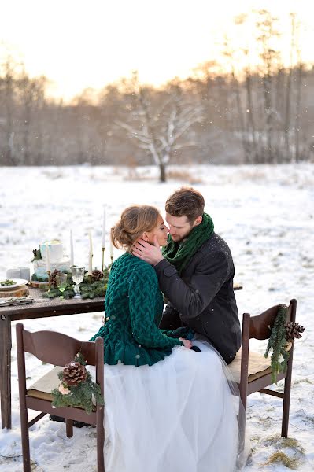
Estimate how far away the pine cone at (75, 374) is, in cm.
235.5
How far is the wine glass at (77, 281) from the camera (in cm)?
324.4
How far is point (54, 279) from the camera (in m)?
3.395
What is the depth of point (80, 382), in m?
2.428
